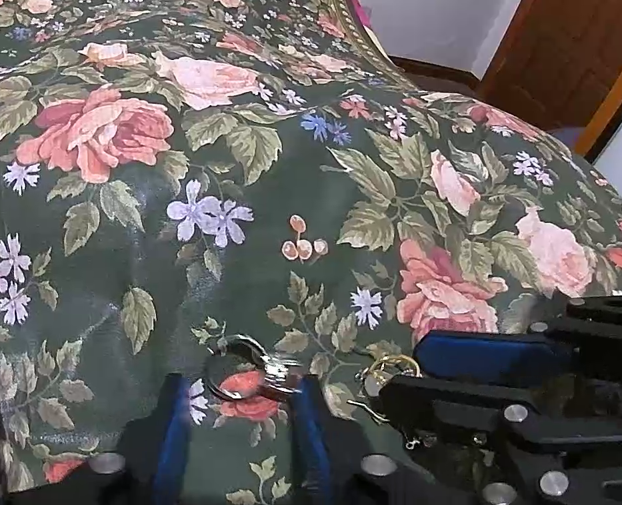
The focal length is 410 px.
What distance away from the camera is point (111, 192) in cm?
12.1

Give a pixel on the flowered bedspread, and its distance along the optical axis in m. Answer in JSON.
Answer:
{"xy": [124, 269], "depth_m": 0.118}

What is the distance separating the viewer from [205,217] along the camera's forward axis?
13.1 centimetres

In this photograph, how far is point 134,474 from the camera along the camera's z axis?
0.221 feet

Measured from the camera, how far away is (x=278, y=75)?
0.826ft

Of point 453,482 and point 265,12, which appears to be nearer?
point 453,482

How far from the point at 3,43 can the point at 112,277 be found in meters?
0.397

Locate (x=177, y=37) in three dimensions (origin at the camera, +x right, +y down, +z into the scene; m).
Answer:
(-0.097, -0.169, 0.275)

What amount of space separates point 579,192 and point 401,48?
6.156 feet

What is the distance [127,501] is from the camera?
0.199 feet

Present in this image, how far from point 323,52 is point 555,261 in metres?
0.475

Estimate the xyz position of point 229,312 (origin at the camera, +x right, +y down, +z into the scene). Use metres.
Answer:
(-0.026, 0.019, 0.129)

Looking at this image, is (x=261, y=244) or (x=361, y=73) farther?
(x=361, y=73)

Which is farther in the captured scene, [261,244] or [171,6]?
[171,6]

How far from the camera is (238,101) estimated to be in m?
0.179

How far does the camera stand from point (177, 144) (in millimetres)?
143

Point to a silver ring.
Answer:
(244, 372)

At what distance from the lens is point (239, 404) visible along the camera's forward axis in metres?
0.119

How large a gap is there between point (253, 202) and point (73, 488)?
107 mm
